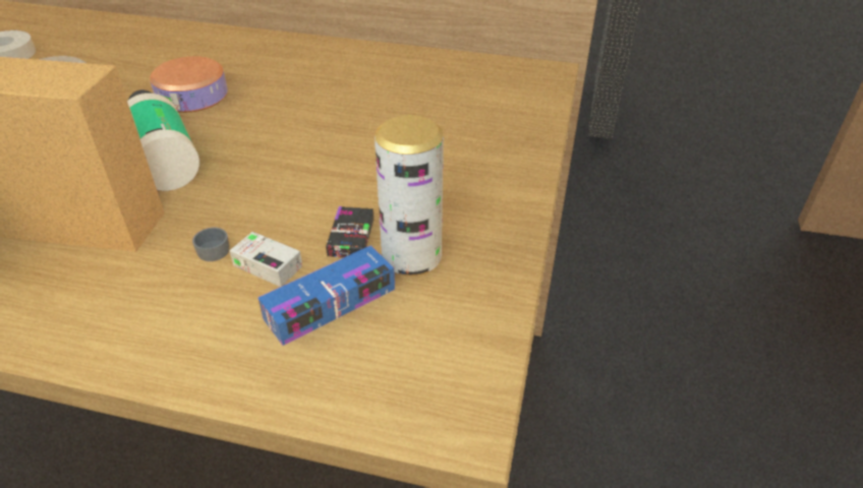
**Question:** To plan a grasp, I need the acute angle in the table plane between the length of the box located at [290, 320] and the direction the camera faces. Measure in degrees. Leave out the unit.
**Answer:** 53

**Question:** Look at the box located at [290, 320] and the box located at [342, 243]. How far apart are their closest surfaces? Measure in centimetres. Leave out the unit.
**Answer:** 1.3

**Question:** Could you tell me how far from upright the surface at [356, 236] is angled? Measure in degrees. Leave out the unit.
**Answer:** 90

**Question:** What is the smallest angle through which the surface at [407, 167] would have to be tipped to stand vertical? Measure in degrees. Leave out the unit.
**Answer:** 0

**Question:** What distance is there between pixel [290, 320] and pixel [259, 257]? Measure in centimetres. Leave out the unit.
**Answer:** 8.6

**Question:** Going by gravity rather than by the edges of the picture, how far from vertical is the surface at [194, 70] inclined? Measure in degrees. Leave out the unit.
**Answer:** 90

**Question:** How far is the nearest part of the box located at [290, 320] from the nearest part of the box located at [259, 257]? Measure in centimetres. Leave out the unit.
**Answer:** 2.5

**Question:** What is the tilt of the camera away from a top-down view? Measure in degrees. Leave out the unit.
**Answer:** 49

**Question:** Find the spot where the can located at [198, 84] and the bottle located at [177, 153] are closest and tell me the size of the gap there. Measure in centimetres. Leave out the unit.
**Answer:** 2.1

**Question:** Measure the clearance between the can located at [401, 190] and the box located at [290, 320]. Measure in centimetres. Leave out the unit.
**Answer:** 0.8

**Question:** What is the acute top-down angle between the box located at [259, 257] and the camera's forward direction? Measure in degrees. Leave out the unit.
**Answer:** 61

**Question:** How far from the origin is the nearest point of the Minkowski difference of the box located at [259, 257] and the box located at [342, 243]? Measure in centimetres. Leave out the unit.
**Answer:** 2.4

